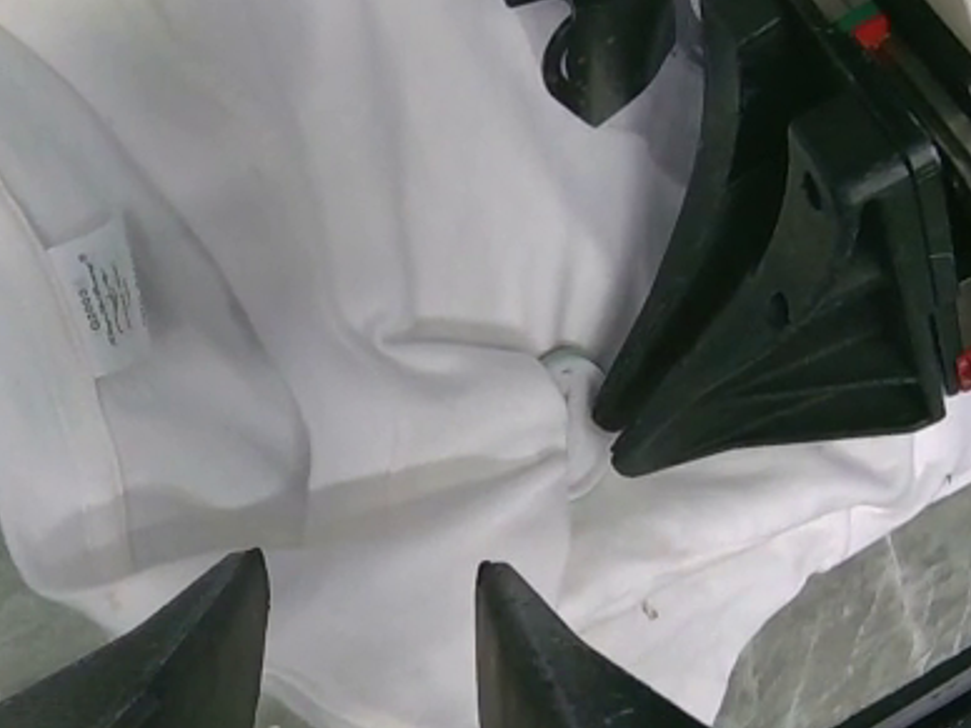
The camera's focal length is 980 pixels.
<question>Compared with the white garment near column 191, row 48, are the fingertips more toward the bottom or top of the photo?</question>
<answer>Bottom</answer>
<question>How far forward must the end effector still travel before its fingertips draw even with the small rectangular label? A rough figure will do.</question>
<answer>Approximately 0.09 m</answer>
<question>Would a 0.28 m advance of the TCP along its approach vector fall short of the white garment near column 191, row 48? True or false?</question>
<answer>False</answer>
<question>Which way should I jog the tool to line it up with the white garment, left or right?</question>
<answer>Left</answer>
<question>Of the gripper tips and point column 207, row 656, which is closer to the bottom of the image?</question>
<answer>Point column 207, row 656</answer>
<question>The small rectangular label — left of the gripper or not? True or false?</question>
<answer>True</answer>
